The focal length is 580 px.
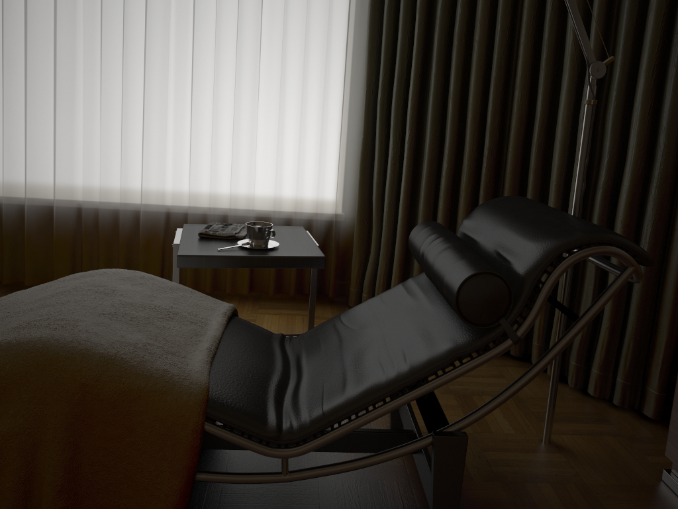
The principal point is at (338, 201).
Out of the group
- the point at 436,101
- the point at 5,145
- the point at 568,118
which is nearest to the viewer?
the point at 568,118

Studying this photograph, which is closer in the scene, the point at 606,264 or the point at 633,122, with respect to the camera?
the point at 606,264

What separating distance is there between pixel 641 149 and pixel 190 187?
2037 millimetres

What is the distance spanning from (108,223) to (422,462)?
2108mm

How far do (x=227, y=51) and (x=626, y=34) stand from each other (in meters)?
1.79

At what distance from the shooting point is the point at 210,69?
2.92 meters

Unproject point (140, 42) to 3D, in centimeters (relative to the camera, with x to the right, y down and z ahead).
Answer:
(-98, -79, 288)

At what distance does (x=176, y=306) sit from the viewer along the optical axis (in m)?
1.60

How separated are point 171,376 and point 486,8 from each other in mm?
1924

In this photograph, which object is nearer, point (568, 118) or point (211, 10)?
point (568, 118)

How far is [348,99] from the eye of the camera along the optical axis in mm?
2951

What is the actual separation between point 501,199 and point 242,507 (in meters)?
1.10

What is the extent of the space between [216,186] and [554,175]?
162cm

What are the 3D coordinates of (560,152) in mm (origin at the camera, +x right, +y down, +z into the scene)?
(870, -193, 2298)

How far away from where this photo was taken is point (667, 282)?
6.66ft

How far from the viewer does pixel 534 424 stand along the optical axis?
2.01 meters

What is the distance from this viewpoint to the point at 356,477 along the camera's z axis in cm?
165

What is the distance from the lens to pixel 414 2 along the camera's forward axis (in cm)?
267

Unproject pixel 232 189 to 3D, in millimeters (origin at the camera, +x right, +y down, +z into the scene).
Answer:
(-544, -64, 2973)

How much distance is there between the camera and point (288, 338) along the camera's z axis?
179cm

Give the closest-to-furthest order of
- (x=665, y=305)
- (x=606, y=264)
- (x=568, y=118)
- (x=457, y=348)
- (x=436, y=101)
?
(x=457, y=348), (x=606, y=264), (x=665, y=305), (x=568, y=118), (x=436, y=101)

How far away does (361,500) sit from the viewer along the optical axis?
61.3 inches

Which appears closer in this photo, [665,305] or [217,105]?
[665,305]
